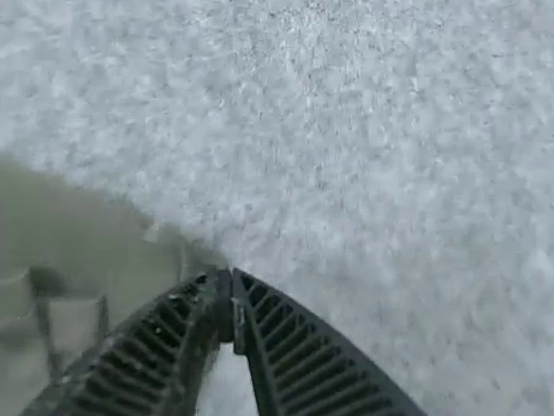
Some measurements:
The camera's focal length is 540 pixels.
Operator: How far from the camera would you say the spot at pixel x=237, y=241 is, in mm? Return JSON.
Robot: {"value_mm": 196}
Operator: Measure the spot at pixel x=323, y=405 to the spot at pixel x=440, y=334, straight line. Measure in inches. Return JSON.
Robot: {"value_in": 5.7}
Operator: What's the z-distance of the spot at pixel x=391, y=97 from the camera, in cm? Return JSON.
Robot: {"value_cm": 21.3}
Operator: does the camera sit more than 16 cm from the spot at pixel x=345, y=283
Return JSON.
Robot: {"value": true}
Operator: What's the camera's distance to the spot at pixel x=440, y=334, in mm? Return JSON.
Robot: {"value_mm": 221}
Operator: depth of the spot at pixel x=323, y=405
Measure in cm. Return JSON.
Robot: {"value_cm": 8.9}
